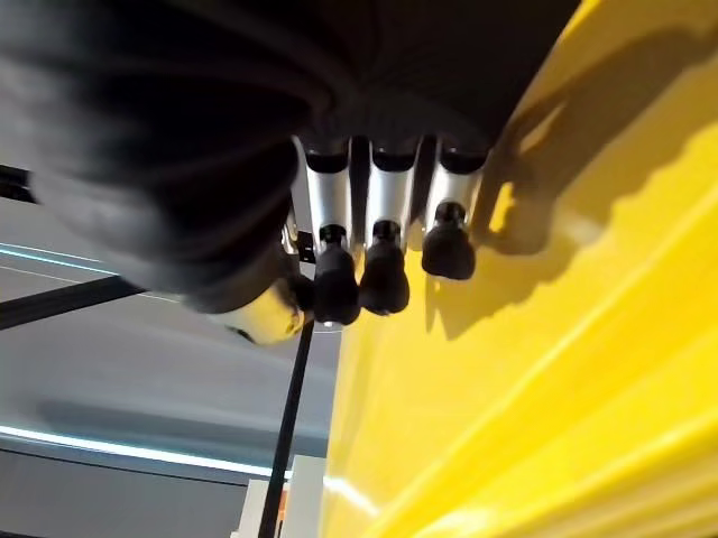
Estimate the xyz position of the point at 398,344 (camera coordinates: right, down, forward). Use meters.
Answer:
(0.028, 0.029, 0.175)

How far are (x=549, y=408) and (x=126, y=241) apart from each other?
0.096 meters

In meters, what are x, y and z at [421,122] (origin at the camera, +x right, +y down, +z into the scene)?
(0.018, -0.037, 0.080)

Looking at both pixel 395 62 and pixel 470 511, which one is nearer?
pixel 395 62

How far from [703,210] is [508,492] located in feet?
0.246

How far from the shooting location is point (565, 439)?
0.080 metres

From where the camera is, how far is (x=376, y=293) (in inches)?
3.86

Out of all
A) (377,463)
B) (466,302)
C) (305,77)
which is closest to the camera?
(305,77)

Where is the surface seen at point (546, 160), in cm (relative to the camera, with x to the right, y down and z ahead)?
(5.1, -3.1, 8.8)

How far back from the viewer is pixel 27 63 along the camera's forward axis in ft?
0.144

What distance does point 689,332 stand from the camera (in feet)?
0.213

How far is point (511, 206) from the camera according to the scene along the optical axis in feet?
0.323

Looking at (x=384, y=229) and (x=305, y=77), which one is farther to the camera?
(x=384, y=229)

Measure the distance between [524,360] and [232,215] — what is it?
7.8 centimetres

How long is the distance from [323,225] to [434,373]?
2.82 inches

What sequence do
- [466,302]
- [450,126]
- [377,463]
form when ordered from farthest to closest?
1. [377,463]
2. [466,302]
3. [450,126]

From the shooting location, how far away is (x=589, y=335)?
2.98 inches

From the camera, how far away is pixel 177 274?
6.9 centimetres

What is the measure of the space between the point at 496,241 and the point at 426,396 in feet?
0.220

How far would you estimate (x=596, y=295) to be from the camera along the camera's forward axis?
75 millimetres

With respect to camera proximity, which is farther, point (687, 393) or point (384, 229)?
point (384, 229)

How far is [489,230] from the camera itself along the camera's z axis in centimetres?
10.6
